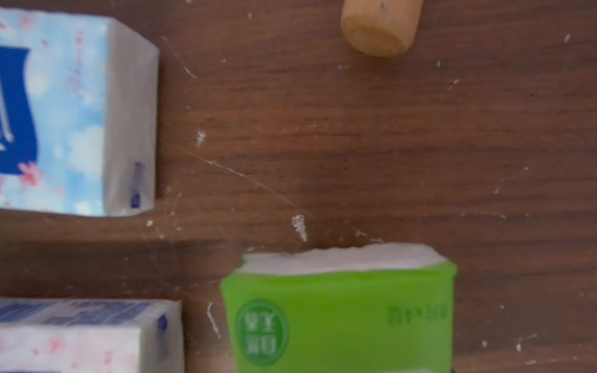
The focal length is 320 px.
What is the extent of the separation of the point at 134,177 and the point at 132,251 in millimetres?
29

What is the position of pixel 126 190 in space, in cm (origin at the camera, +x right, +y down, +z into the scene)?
(-5.3, 0.1, 10.5)

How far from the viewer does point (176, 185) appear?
11.8cm

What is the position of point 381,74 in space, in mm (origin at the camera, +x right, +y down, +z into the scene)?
(29, -36, 109)

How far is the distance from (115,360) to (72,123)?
0.209 feet

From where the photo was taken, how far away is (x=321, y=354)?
64mm

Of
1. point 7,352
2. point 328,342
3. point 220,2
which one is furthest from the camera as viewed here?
point 220,2

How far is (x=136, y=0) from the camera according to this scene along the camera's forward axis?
0.394 feet

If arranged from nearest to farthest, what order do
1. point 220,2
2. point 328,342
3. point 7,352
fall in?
point 328,342 → point 7,352 → point 220,2

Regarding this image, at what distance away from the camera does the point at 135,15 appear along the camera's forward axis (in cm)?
12.0

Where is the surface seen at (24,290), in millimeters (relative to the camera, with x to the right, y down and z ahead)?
(-99, 36, 124)

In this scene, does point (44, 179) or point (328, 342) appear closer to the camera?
point (328, 342)

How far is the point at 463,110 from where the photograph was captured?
106mm

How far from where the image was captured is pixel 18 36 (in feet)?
0.316

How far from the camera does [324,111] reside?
11.2 centimetres

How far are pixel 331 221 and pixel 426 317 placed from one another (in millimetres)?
52

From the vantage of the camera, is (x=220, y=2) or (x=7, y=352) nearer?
(x=7, y=352)

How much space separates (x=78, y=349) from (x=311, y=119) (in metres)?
0.095

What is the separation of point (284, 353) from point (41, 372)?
77 millimetres

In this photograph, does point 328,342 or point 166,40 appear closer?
point 328,342

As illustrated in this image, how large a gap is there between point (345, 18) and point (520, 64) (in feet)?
0.205

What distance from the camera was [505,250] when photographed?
4.12 inches

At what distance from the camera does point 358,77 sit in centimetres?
11.1
